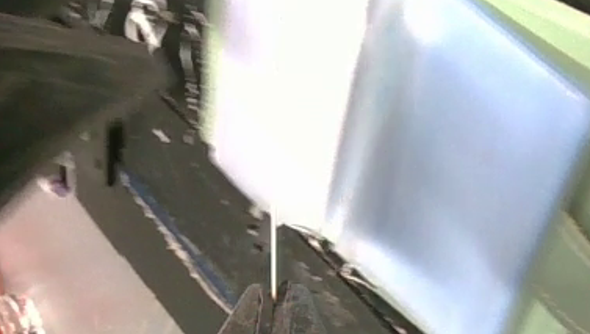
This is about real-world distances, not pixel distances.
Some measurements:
Based on this photo, what's the distance between pixel (135, 77) and pixel (57, 273)?
39.5 cm
Based on this photo, what's the distance between pixel (268, 88) and pixel (296, 333)?
12.7 cm
Based on this photo, what's the distance between pixel (392, 148) and pixel (52, 300)?
45.3 cm
depth from camera for pixel (135, 77)
17.5 cm
how much behind pixel (296, 333) is pixel (536, 134)
4.1 cm
Compute the depth of pixel (52, 300) in camera coordinates.
56.2 cm
